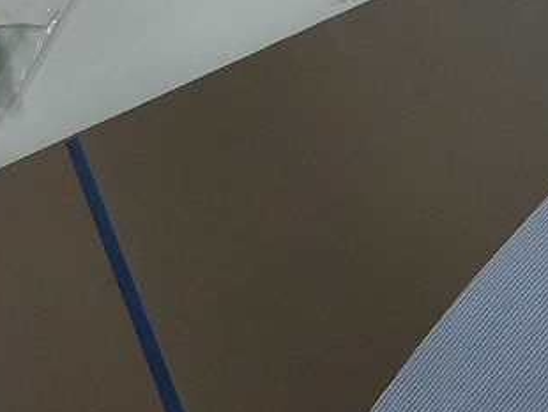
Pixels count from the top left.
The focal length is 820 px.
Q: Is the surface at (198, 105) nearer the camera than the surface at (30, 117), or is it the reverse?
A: the surface at (198, 105)
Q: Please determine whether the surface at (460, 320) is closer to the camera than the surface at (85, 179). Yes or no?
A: yes
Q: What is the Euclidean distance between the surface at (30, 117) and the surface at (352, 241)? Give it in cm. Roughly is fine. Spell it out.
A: thirty-six centimetres
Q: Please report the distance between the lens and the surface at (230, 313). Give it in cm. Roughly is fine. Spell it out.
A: fifty-three centimetres
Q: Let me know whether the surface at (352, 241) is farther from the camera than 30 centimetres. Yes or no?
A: yes
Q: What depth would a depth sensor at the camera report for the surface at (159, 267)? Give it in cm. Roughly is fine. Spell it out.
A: fifty-six centimetres
